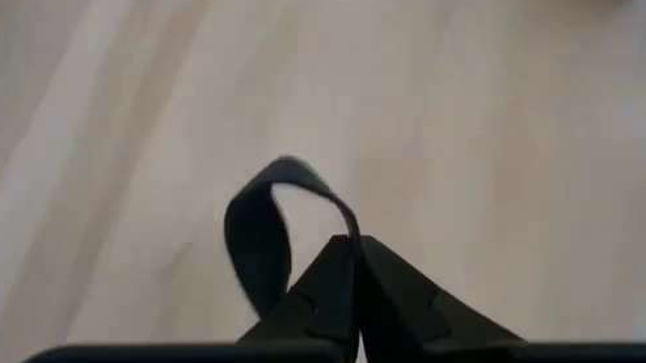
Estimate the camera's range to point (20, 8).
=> Roughly 17.9 centimeters.
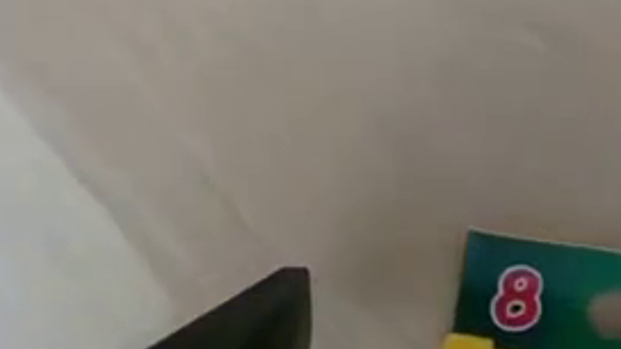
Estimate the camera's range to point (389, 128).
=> Roughly 10.5 centimeters.
